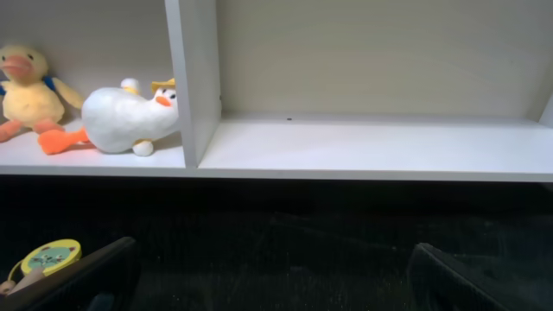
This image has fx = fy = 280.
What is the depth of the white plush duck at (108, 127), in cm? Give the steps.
Real span ≈ 7.8 cm
Edges: (108, 88), (108, 152)
Span in pixels = 152 − 88 = 64 px
Depth = focal length × real span / span in pixels = 280 × 7.8 / 64 = 34.1 cm
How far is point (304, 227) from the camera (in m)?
0.35
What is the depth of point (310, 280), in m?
0.29
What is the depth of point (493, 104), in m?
0.47
